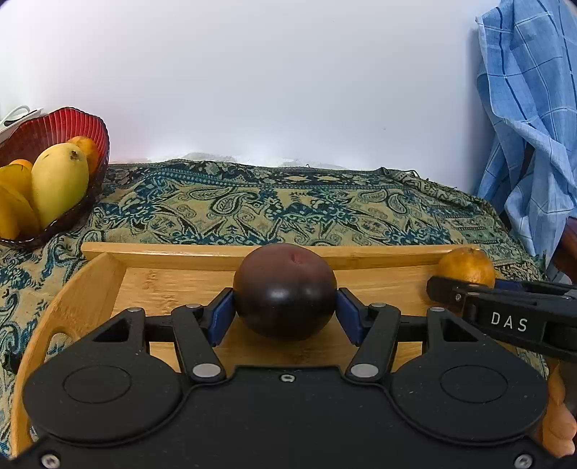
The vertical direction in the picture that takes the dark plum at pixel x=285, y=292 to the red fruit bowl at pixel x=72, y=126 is up.
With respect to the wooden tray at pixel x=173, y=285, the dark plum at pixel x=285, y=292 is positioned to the right in the frame.
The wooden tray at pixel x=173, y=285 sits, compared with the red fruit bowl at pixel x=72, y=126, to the right in the photo.
